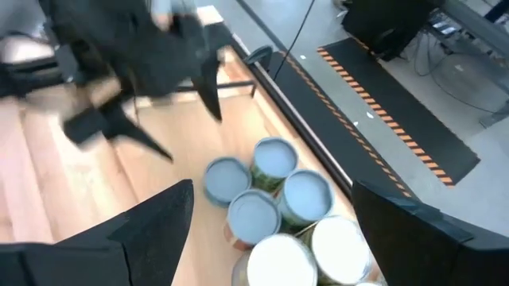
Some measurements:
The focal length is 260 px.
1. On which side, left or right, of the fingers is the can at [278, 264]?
right
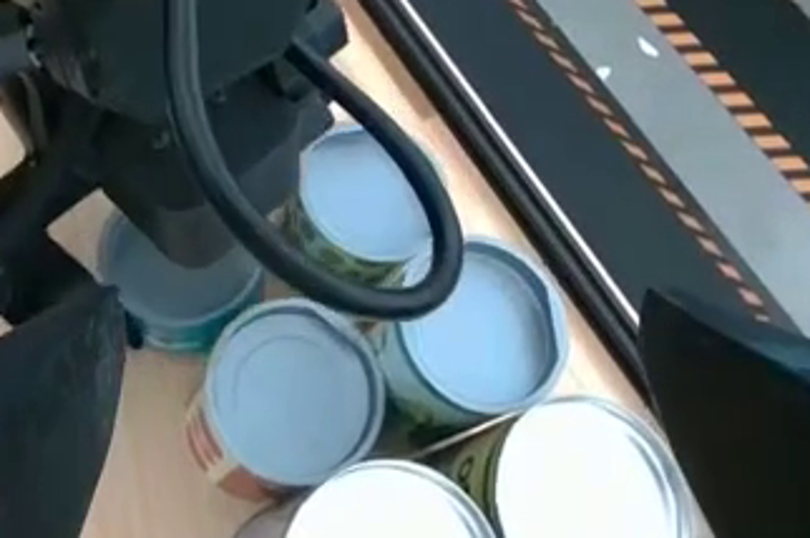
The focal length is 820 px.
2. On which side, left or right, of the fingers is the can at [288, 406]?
left
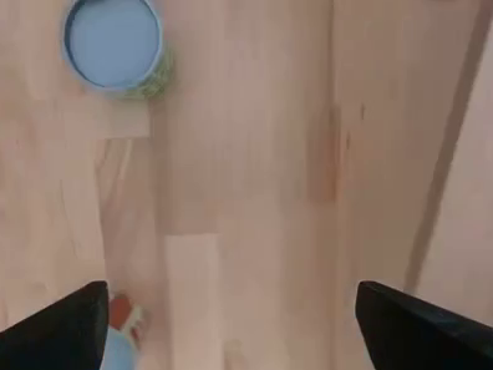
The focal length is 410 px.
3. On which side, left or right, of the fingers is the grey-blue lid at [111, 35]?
left
